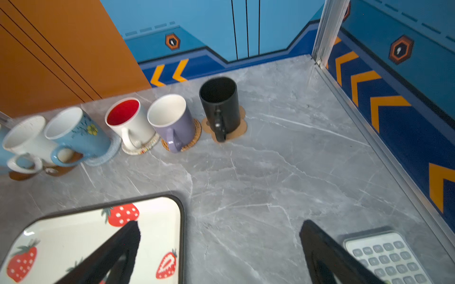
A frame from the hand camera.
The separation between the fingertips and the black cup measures 0.242 m.
